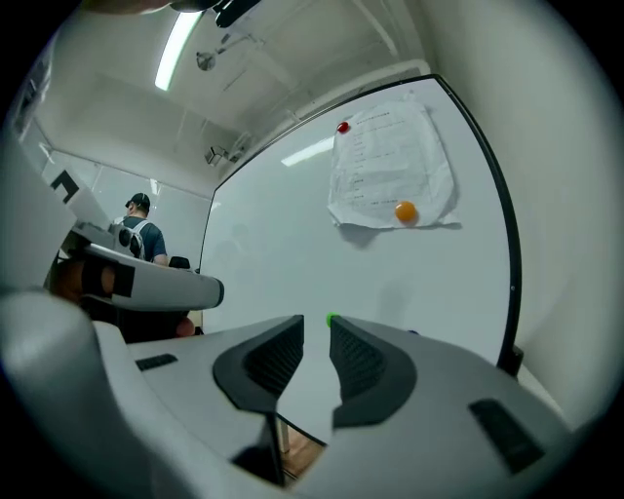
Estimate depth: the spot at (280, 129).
1.508 meters.
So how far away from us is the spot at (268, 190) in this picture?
0.423 meters.
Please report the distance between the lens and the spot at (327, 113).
0.344 meters.
